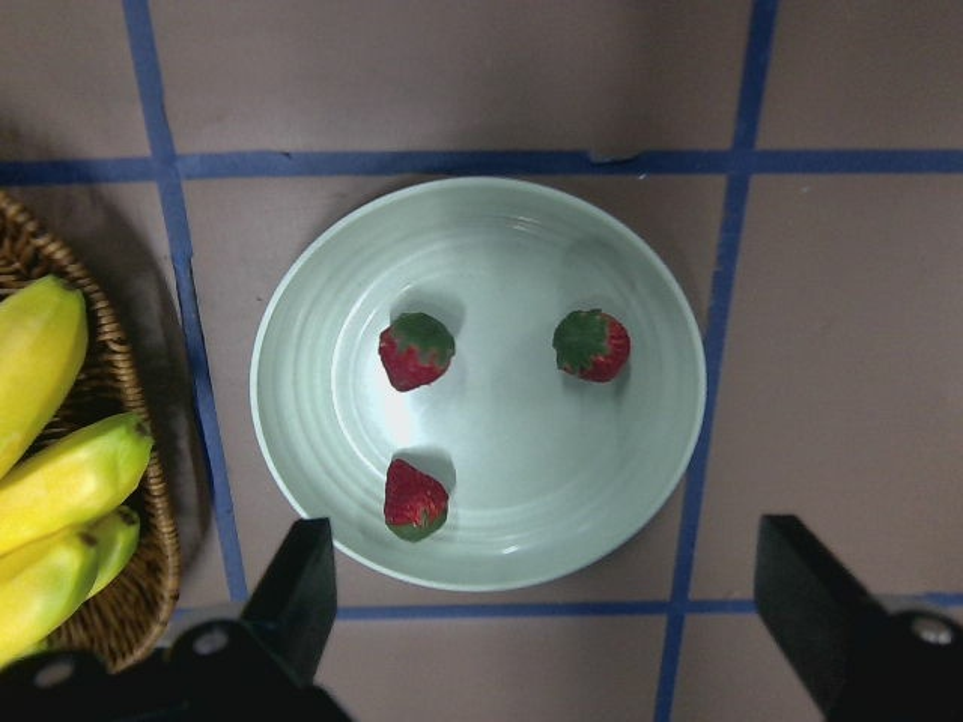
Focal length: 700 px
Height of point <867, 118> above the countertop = 0.000 m
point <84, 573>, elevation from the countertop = 0.073 m
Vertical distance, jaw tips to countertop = 0.170 m
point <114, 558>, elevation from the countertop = 0.050 m
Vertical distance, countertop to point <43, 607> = 0.080 m
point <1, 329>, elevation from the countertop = 0.061 m
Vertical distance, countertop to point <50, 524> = 0.065 m
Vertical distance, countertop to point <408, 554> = 0.017 m
